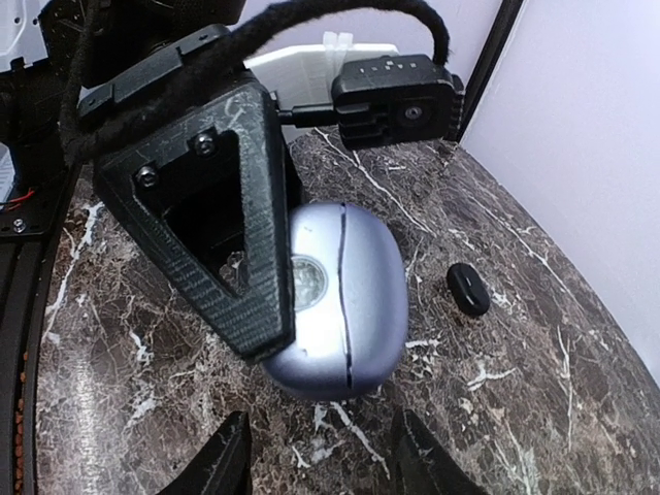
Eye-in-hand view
Let me know the depth of the spot at pixel (308, 237). (Unit: cm) Answer: about 10.1 cm
What's the distance from my viewpoint to the spot at pixel (177, 13) in cm? Answer: about 13.2 cm
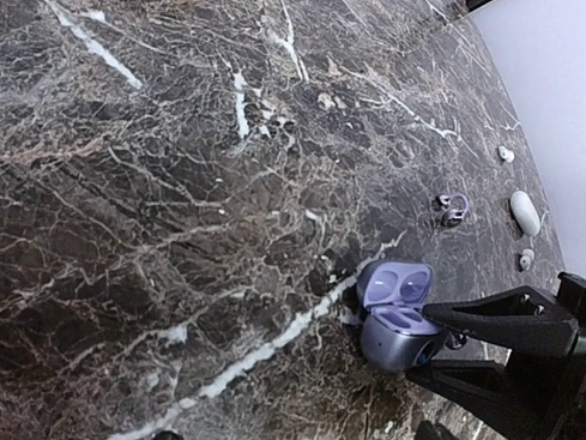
Let me know the depth of the spot at pixel (328, 235). (Unit: cm) Answer: about 21.2 cm
What's the distance from my viewpoint to the spot at pixel (560, 217) in cm? Answer: about 70.4 cm
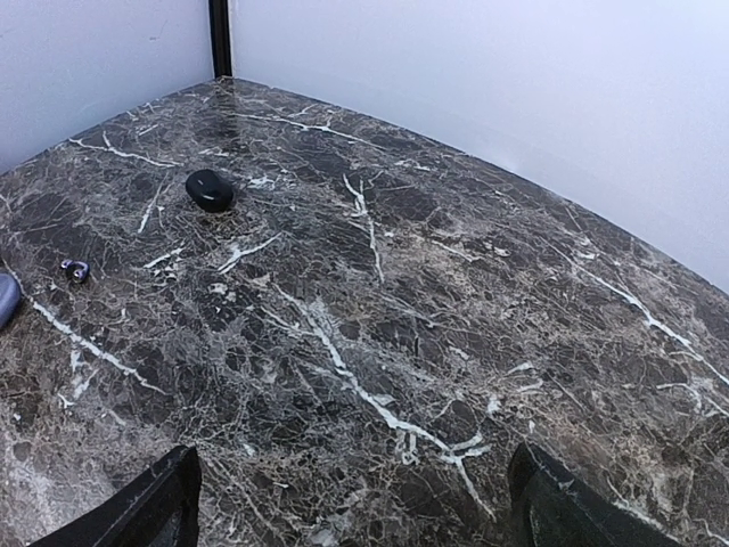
Let me know the depth of the spot at pixel (194, 221). (Unit: cm) Answer: about 35.9 cm
What's the distance from my viewpoint to the spot at pixel (273, 466) in cm? Answer: about 20.5 cm
